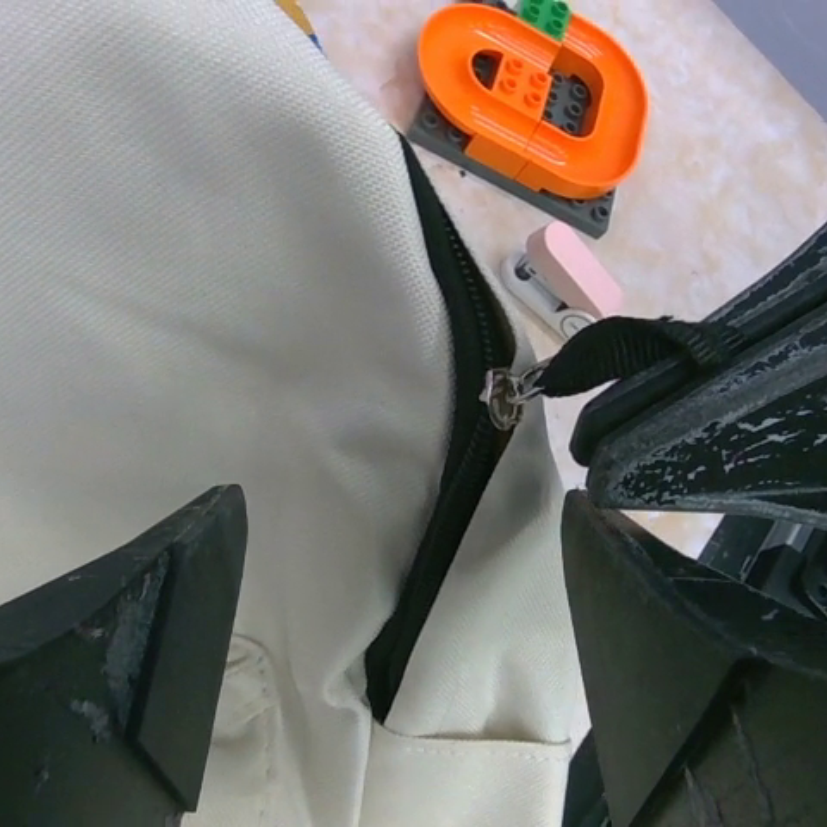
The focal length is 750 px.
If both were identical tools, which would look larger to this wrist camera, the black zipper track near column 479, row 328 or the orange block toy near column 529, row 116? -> The black zipper track.
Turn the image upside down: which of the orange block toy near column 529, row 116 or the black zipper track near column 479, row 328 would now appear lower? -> The orange block toy.
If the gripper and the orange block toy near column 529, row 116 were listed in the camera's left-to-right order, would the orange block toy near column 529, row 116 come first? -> No.
